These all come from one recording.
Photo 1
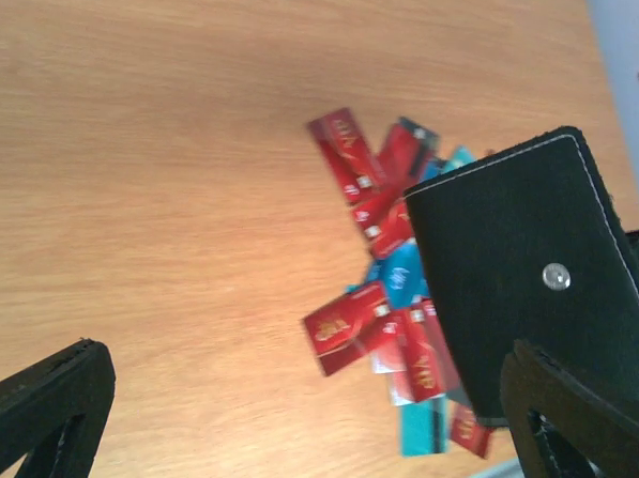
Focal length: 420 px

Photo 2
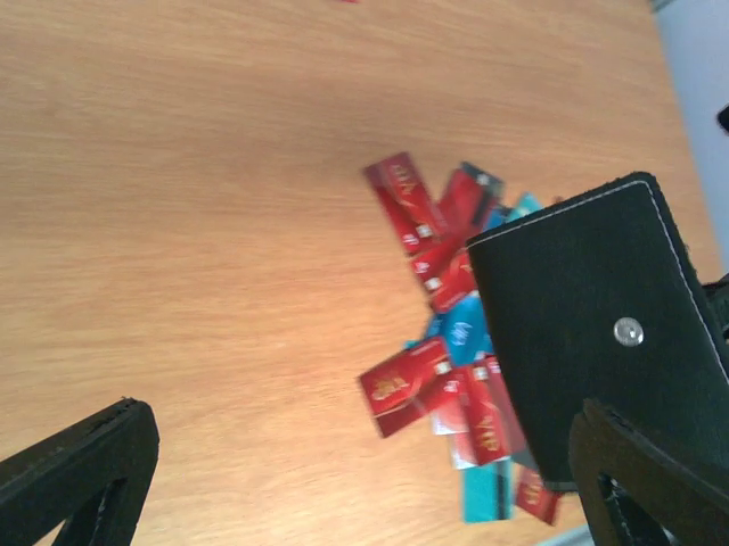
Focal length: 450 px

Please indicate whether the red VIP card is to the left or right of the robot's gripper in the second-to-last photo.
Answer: right
